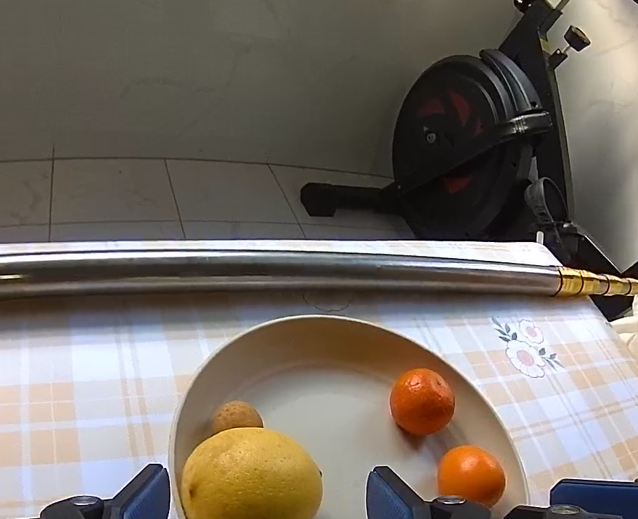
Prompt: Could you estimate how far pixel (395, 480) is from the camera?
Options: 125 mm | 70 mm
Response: 125 mm

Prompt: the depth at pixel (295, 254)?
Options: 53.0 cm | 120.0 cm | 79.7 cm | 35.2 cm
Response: 35.2 cm

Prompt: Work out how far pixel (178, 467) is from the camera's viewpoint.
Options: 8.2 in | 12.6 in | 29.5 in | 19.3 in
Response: 8.2 in

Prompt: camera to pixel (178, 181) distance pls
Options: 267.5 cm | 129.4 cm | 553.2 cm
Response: 129.4 cm

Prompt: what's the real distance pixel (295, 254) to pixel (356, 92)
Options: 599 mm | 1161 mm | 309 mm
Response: 1161 mm

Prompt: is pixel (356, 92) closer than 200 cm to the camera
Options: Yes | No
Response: Yes

